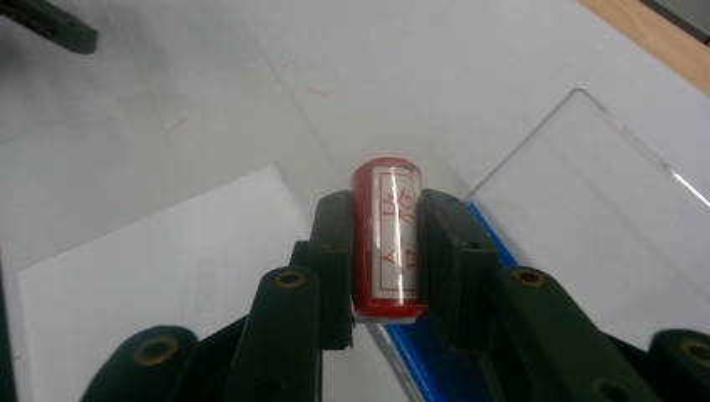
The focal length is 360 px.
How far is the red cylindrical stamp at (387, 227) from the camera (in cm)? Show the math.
Real span ≈ 4.1 cm
Endpoints: (387, 158), (389, 317)
Span in pixels = √((389 - 387)² + (317 - 158)²) = 159 px
Distance from the camera = focal length × real span / span in pixels = 360 × 4.1 / 159 = 9.3 cm
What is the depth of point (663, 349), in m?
0.057
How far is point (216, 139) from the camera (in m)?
0.249
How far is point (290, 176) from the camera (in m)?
0.237
